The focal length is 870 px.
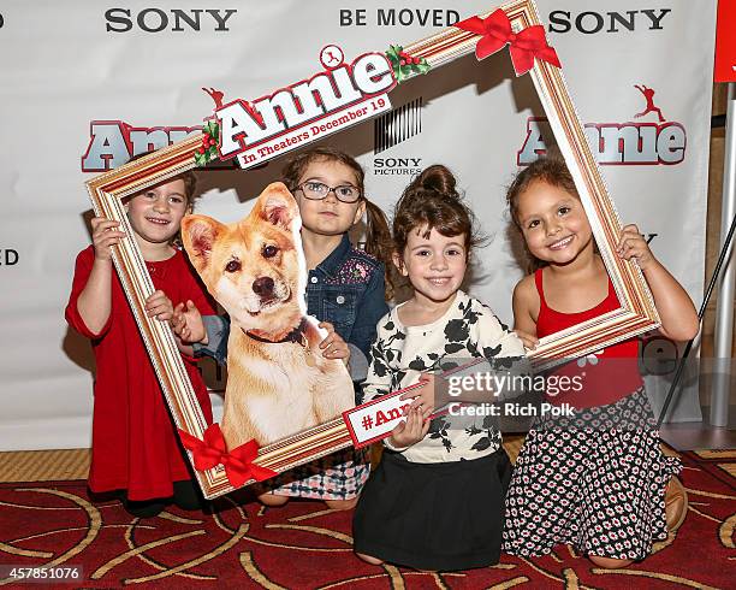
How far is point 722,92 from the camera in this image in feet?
9.78

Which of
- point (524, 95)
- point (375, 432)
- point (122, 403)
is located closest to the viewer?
point (375, 432)

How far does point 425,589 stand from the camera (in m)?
1.87

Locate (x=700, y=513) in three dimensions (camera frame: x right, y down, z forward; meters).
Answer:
(0.86, 0.57, 2.25)

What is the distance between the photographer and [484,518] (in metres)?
1.96

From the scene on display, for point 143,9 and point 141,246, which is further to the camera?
point 143,9

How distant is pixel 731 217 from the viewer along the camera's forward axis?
8.97 ft

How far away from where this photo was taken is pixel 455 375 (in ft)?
6.29

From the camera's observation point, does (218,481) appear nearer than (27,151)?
Yes

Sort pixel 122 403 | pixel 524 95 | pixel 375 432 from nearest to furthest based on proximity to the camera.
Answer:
pixel 375 432
pixel 122 403
pixel 524 95

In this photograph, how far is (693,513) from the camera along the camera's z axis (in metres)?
2.25

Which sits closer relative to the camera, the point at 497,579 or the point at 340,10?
the point at 497,579

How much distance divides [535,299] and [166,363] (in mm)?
884

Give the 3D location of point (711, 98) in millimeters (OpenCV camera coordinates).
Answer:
(1107, -634, 2791)

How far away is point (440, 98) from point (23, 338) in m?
1.56

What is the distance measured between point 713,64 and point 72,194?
2.08m

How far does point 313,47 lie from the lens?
2711mm

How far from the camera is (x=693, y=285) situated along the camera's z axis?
114 inches

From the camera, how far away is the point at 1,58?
2654 mm

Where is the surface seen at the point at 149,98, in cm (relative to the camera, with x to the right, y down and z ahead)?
(-68, -62, 271)

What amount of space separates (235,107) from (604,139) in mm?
1379

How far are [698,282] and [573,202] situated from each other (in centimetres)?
114

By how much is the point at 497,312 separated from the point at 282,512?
1040mm
